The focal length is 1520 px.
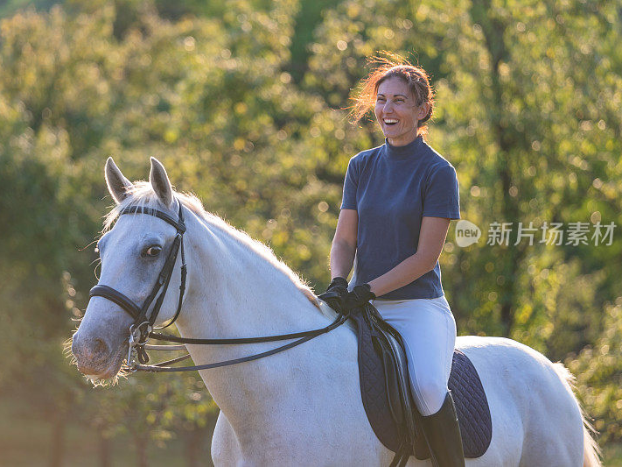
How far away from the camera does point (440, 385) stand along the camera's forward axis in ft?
25.7

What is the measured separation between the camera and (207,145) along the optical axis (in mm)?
34139

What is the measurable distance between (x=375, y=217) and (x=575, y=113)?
18748 millimetres

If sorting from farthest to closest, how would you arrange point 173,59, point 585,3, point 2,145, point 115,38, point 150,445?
point 115,38, point 173,59, point 150,445, point 2,145, point 585,3

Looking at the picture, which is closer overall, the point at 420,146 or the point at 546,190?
the point at 420,146

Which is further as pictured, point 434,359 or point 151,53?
point 151,53

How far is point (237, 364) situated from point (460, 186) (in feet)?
64.7

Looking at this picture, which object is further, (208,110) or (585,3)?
(208,110)

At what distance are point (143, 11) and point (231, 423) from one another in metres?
67.3

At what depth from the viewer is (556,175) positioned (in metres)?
26.5

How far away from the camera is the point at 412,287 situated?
332 inches

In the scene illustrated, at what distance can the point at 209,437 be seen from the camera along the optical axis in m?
36.9

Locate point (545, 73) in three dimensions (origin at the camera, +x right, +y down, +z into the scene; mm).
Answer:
(4025, -2748, 26141)

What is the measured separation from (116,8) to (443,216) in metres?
66.1

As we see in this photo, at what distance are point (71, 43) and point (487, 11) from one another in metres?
23.7

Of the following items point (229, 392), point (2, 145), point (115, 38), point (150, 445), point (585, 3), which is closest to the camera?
point (229, 392)

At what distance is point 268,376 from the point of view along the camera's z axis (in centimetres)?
735

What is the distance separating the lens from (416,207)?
8.16 metres

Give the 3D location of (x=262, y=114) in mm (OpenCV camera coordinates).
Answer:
(-1062, -2626, 33555)

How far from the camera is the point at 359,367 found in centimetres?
780

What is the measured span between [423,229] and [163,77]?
181 ft

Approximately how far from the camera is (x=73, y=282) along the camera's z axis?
33.2 m

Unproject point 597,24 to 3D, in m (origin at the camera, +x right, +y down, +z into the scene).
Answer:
(4.97, -3.62, 26.46)
